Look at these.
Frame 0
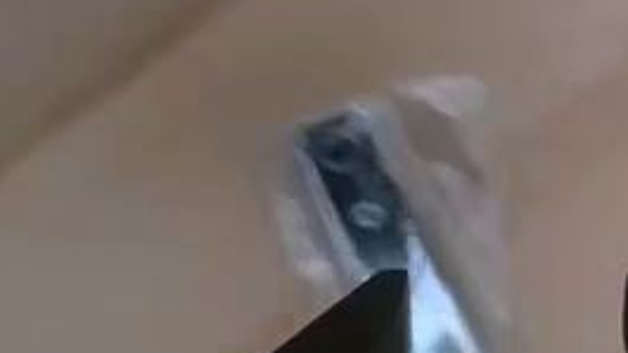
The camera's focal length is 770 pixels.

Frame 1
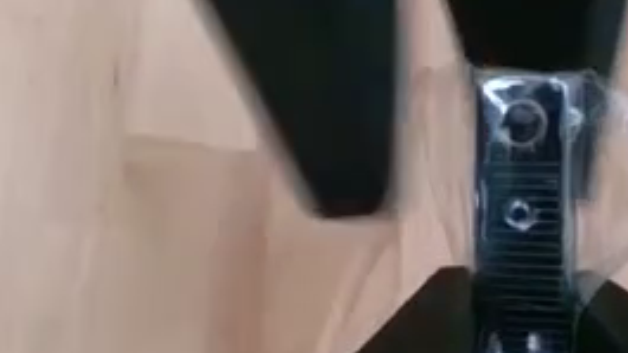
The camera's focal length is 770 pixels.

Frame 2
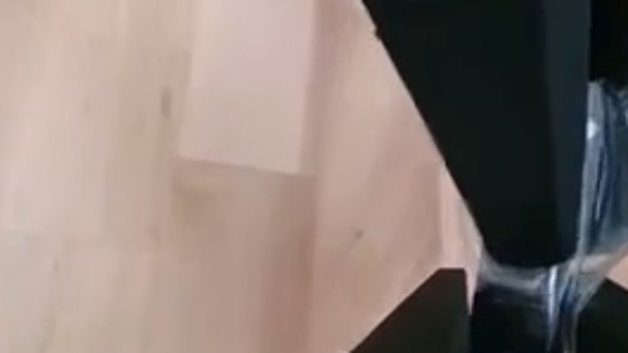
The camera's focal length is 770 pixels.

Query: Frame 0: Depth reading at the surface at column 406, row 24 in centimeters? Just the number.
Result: 12.1
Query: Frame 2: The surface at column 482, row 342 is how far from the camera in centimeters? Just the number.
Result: 9.7
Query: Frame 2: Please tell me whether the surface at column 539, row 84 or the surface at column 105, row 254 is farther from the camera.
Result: surface at column 105, row 254
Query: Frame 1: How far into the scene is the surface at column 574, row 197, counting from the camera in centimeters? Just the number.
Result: 9.8
